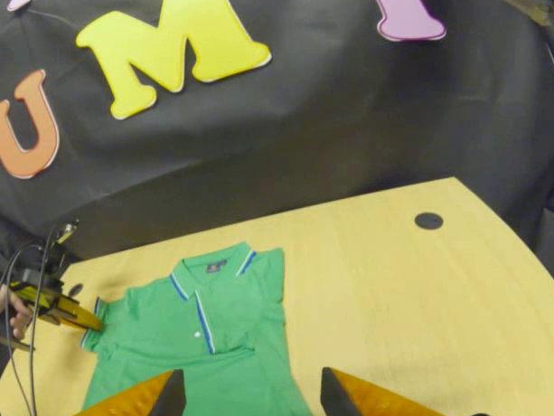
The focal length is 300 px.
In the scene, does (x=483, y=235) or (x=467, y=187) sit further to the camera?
(x=467, y=187)

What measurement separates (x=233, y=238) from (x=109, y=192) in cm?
33.0

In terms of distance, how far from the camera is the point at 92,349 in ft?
1.25

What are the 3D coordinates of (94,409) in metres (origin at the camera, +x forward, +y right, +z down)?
(0.074, -0.075, 0.092)

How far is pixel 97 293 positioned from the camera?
0.56 meters

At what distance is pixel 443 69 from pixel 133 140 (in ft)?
2.22

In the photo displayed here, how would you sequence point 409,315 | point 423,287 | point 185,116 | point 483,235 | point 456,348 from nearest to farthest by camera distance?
point 456,348 < point 409,315 < point 423,287 < point 483,235 < point 185,116

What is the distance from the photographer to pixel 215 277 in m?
0.51

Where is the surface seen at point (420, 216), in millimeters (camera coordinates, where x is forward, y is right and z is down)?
(518, 280, 9)

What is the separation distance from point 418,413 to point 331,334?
27.9 cm

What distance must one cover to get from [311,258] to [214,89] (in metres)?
0.40

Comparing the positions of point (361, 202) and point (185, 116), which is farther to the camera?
point (361, 202)

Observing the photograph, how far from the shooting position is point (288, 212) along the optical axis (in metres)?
0.66

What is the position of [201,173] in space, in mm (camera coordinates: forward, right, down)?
(604, -160, -88)

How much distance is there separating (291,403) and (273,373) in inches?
2.09

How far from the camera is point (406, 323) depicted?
1.059ft

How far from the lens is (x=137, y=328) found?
417 millimetres

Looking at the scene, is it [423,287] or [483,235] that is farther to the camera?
[483,235]

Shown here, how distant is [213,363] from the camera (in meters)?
0.33

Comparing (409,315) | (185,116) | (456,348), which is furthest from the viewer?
(185,116)

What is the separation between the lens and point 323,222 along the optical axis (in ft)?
1.93

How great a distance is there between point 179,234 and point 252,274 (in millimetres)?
298

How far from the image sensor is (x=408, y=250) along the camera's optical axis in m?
0.45
